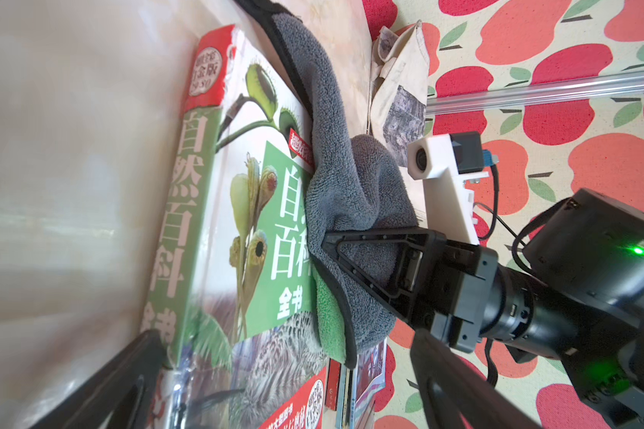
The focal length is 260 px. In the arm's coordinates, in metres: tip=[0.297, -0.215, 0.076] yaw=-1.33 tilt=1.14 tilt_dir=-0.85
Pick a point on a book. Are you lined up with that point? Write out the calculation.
Book: at (231, 287)
Spot straight below the gripper: (214, 317)
Offset right in the image ≈ 0.011 m
Offset up in the image ≈ 0.008 m
Image right, in the arm's axes = (cos(yaw), sin(yaw)) = (cos(-1.33), sin(-1.33)) = (0.238, -0.971)
Image up, in the arm's axes = (-sin(yaw), cos(yaw)) = (0.971, 0.238)
Move = offset right * image right + offset up * image up = 0.011 * (0.238, -0.971) + 0.008 * (0.971, 0.238) = (0.010, -0.009) m
New position = tip + move = (0.297, -0.215) + (0.010, -0.009) = (0.307, -0.224) m
Length of the move = sqrt(0.010^2 + (-0.009)^2) = 0.013 m
Lined up (within 0.02 m)? 0.013 < 0.02, so yes
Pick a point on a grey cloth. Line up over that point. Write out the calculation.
Grey cloth: at (356, 193)
Spot straight below the gripper: (214, 317)
Offset right in the image ≈ 0.107 m
Offset up in the image ≈ 0.047 m
Image right, in the arm's axes = (cos(yaw), sin(yaw)) = (cos(-1.33), sin(-1.33)) = (0.238, -0.971)
Image up, in the arm's axes = (-sin(yaw), cos(yaw)) = (0.971, 0.238)
Move = offset right * image right + offset up * image up = 0.107 * (0.238, -0.971) + 0.047 * (0.971, 0.238) = (0.071, -0.093) m
New position = tip + move = (0.297, -0.215) + (0.071, -0.093) = (0.368, -0.308) m
Length of the move = sqrt(0.071^2 + (-0.093)^2) = 0.117 m
Lined up before the move (within 0.02 m)? 0.117 >= 0.02, so no
